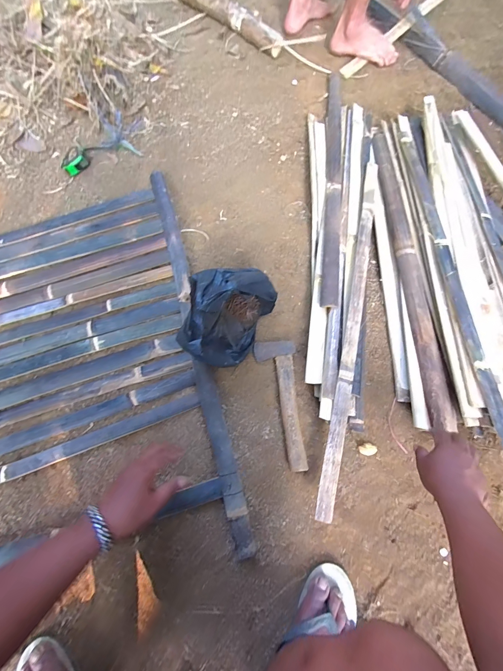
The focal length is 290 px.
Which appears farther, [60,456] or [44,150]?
[44,150]

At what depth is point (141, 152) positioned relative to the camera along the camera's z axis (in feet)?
2.918

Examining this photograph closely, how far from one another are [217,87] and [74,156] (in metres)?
0.522

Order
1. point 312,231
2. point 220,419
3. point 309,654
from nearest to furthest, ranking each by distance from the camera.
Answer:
point 309,654 < point 220,419 < point 312,231

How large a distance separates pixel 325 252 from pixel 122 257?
0.527 metres

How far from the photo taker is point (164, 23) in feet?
3.513

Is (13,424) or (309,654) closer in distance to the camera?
(309,654)

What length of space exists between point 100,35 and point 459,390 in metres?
1.450

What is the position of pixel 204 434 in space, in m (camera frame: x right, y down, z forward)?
(-0.101, 0.212, 0.614)

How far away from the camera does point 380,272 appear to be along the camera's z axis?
0.746 m

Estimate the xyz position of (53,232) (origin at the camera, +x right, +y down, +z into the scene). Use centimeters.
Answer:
(-54.8, -28.5, 80.1)

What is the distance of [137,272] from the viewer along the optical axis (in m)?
0.745

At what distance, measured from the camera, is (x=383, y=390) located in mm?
647

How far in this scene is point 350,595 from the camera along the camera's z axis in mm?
519

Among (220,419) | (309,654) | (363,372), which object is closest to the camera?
(309,654)

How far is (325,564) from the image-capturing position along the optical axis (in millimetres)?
544

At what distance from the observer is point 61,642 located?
52.0cm

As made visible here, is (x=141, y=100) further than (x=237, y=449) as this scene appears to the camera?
Yes

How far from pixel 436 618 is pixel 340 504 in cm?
22.9

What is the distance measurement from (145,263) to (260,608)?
0.781 m

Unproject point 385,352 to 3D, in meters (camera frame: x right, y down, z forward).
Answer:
(0.311, 0.040, 0.672)

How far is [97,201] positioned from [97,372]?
51.5 centimetres

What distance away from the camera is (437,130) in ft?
2.709
